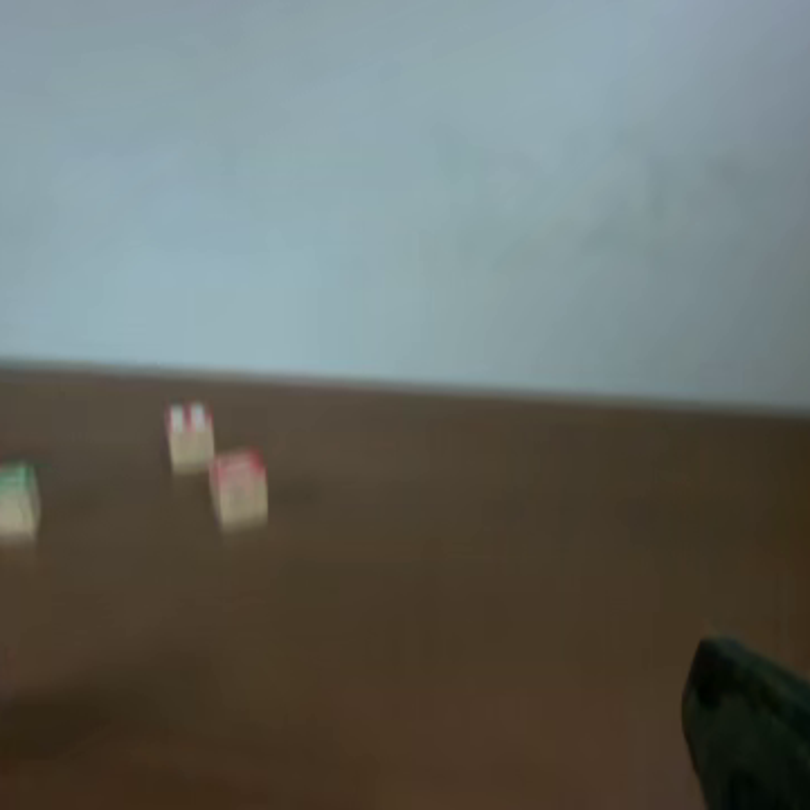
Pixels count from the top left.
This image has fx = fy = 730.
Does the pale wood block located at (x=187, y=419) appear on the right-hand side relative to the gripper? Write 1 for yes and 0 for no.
0
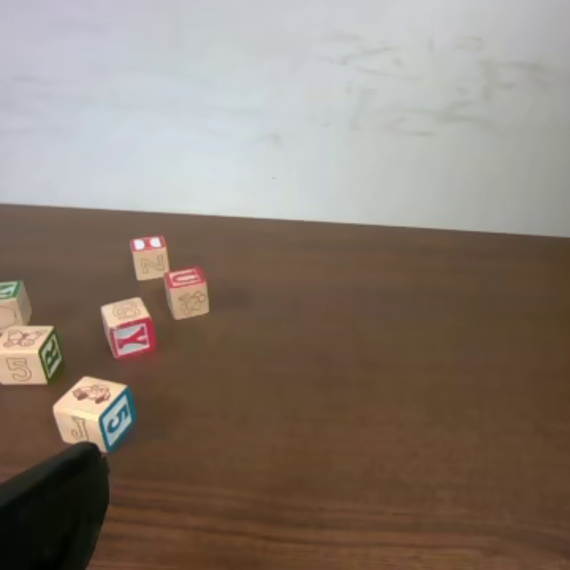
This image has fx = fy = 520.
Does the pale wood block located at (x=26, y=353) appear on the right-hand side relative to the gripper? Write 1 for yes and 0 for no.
0
